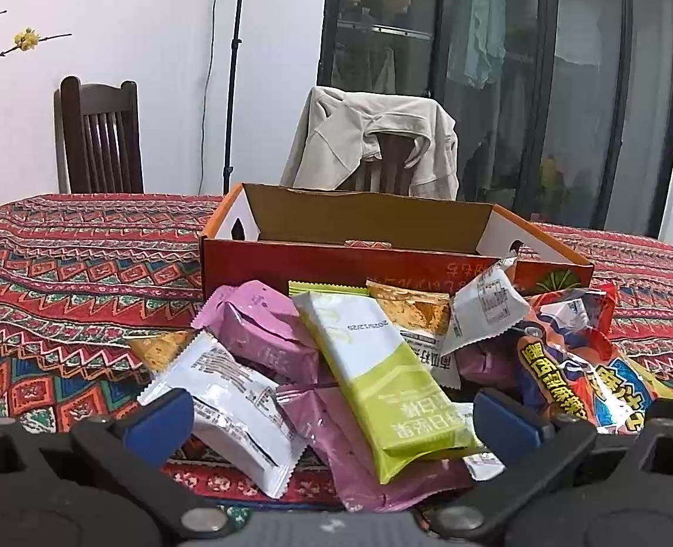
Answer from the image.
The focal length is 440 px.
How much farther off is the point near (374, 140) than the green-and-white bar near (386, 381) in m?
1.157 m

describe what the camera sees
A gripper faces a heap of wrapped snack packets and an open cardboard box on a cloth-covered table, with chairs and glass doors behind.

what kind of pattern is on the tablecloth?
zigzags and geometric bands

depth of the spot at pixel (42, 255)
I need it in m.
0.426 m

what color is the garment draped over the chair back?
light grey or off-white

